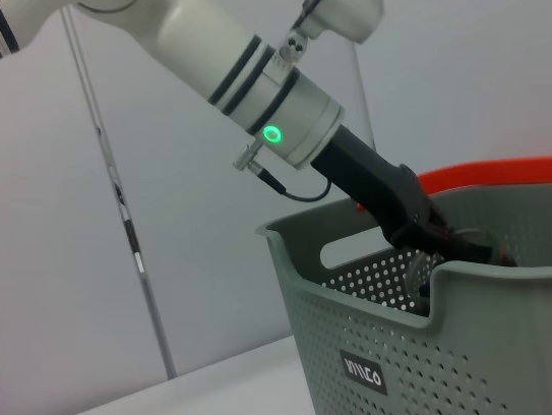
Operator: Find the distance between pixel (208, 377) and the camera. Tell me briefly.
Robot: Measured from the camera, pixel (208, 377) is 757 mm away.
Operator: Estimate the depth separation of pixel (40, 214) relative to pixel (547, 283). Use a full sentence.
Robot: Along the viewing axis, pixel (40, 214) lies beyond pixel (547, 283) by 480 mm.
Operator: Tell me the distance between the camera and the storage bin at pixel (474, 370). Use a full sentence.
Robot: The storage bin at pixel (474, 370) sits 317 mm from the camera.
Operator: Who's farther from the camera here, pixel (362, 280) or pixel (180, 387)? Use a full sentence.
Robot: Of pixel (362, 280) and pixel (180, 387), the camera is farther from pixel (180, 387).
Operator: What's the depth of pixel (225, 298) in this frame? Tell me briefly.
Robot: The z-distance from the camera to pixel (225, 298) is 815 mm.
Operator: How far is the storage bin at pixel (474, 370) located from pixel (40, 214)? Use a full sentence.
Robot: Going straight from the storage bin at pixel (474, 370) to pixel (40, 214) covers 576 mm.
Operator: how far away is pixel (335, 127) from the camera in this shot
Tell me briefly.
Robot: Pixel (335, 127) appears at a camera distance of 458 mm.
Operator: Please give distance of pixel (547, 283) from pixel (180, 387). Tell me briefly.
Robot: The estimated distance from pixel (180, 387) to pixel (547, 283) is 575 mm.
